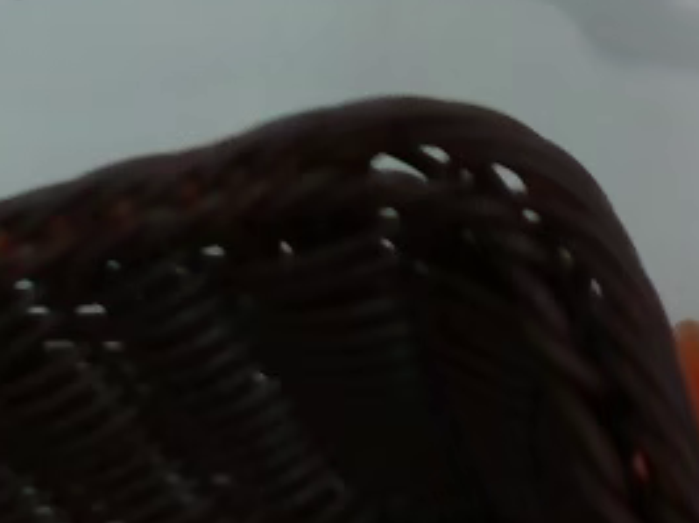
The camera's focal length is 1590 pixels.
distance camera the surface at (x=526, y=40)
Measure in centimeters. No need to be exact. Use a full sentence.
The camera is separated from the surface at (x=526, y=40) by 43cm.
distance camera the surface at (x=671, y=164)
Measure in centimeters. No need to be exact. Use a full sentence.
The camera is separated from the surface at (x=671, y=164) by 41cm.
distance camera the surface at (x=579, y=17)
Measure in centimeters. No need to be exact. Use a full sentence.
The camera is separated from the surface at (x=579, y=17) by 43cm.
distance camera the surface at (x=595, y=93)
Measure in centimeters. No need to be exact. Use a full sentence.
The camera is separated from the surface at (x=595, y=93) by 42cm.
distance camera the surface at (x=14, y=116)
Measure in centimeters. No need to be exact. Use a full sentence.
The camera is separated from the surface at (x=14, y=116) by 38cm.
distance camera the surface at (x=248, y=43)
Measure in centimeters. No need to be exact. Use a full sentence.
The camera is separated from the surface at (x=248, y=43) by 40cm.
